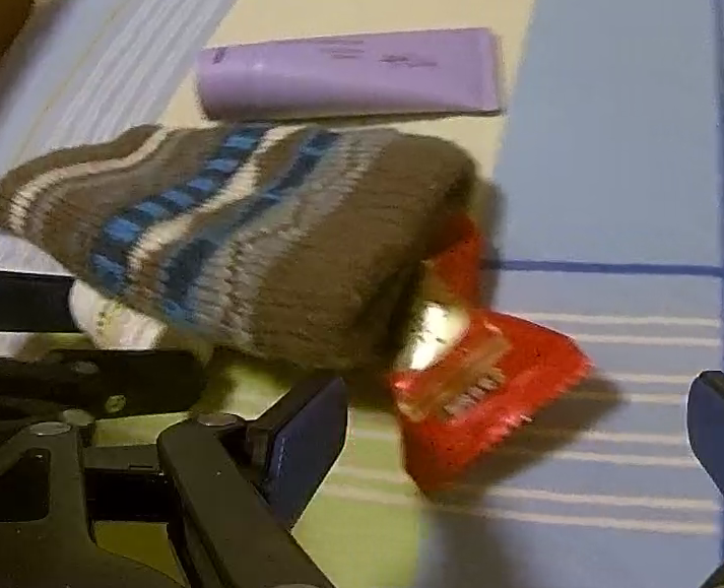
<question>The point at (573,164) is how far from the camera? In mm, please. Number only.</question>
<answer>237</answer>
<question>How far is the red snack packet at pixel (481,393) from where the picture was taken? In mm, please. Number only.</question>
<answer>181</answer>
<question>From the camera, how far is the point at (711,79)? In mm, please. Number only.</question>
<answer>238</answer>
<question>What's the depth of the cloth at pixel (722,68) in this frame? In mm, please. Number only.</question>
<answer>239</answer>
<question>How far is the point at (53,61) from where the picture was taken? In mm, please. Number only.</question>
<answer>362</answer>
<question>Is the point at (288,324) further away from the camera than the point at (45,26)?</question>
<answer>No.</answer>
